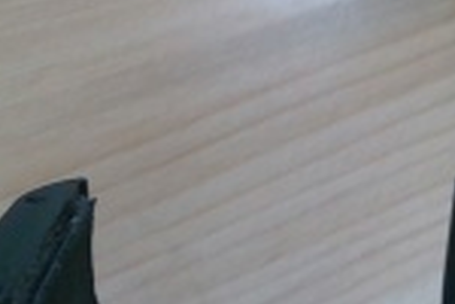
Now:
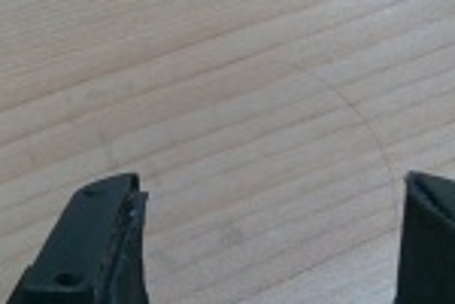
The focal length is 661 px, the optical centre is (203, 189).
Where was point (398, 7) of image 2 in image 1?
[228, 141]
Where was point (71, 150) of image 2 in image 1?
out of view
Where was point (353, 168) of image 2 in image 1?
out of view
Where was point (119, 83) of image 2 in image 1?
out of view
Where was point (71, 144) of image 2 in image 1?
out of view
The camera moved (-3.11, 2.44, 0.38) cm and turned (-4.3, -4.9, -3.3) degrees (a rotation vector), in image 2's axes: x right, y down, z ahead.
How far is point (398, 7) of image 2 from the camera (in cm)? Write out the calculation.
Match in image 1: (228, 141)
Lens distortion: small
Corrected for the turn = (228, 141) rotated by (4.3, 4.9, 3.3) degrees = (290, 93)
Shift in x = 290 − 398 = -108 px
Pixels from centre = 290 − 203 = 87 px
Depth = (focal length × move right − pixels from centre × move ahead) / shift = (661 × (-3.11) − 87 × 0.38) / (-108) = (-2055.71 − 33.06) / (-108) = -2088.77 / (-108) = 19.3 cm
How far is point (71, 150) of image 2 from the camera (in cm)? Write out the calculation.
Match in image 1: out of view, so can't triangulate
Depth by eye ≈ 17.2 cm
